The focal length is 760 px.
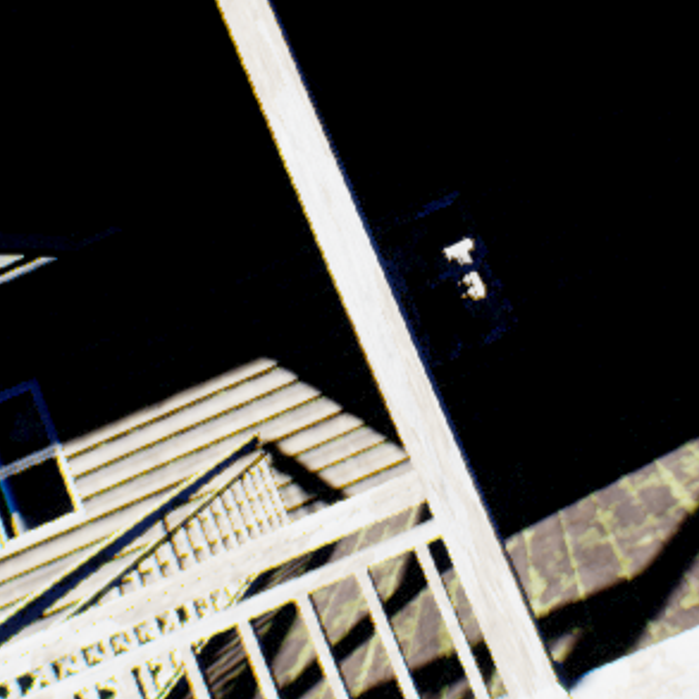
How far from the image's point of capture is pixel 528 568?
187 inches

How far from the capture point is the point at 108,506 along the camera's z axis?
8.95 m

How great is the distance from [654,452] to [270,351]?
423cm

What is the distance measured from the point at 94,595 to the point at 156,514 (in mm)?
995

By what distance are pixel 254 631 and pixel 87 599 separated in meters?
2.03

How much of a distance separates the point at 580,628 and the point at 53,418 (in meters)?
6.69

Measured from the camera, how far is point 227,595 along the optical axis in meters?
6.75

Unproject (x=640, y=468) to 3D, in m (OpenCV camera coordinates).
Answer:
(2.06, 0.80, 5.38)

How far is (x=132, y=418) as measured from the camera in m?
8.79

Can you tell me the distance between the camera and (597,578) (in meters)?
4.18

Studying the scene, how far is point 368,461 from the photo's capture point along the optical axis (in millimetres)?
8368

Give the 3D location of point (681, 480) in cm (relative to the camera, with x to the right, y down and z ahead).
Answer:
(211, 80, 484)

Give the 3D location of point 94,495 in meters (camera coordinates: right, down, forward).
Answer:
(-2.62, 1.41, 8.96)

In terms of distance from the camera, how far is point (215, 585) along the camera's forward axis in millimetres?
3424

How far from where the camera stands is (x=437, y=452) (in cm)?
314

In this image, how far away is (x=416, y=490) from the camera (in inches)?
127
